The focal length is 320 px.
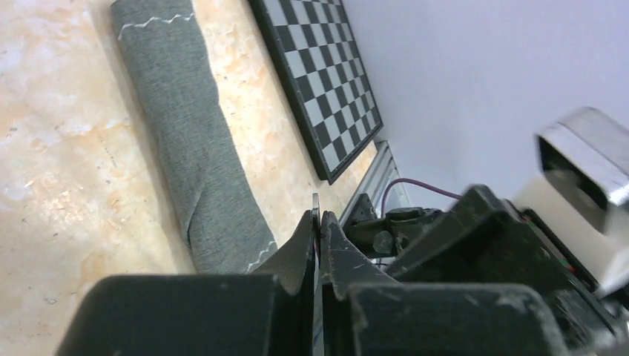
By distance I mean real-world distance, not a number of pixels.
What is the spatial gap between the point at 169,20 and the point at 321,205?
0.301 meters

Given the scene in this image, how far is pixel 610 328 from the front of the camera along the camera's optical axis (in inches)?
5.09

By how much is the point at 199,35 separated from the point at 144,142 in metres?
0.111

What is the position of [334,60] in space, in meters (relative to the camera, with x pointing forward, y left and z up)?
(0.563, -0.027, 0.207)

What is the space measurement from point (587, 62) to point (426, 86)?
26.8 centimetres

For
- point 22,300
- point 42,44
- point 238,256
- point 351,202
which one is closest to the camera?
point 22,300

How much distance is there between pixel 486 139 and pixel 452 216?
57.4cm

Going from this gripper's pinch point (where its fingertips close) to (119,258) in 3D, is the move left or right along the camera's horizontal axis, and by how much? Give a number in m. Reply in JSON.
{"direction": "left", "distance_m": 0.146}

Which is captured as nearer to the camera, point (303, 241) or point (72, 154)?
point (303, 241)

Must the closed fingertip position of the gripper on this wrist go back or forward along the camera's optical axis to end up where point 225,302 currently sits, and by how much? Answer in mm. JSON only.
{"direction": "back", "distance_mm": 117}

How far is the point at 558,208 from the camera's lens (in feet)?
0.519

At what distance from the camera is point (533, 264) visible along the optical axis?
0.155 meters

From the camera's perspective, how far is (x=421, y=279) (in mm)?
191

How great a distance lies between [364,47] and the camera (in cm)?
68.6

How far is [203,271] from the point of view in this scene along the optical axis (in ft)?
0.867

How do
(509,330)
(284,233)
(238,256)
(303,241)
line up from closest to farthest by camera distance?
(509,330), (303,241), (238,256), (284,233)

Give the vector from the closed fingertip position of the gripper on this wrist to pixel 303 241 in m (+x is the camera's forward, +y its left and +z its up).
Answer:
(-0.044, 0.006, -0.001)

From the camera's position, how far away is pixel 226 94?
1.163 ft

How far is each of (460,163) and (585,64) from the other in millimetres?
278

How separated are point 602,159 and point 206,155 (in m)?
0.255

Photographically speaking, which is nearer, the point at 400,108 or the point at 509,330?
the point at 509,330

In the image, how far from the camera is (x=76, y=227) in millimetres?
213

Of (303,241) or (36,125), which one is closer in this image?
(303,241)

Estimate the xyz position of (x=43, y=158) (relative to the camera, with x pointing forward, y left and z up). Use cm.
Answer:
(20.4, 17.8, 1.3)

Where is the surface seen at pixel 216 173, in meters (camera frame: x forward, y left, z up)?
(0.290, 0.094, 0.004)

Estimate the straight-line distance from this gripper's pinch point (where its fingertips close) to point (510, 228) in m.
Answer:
0.102

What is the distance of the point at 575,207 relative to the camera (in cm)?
15.0
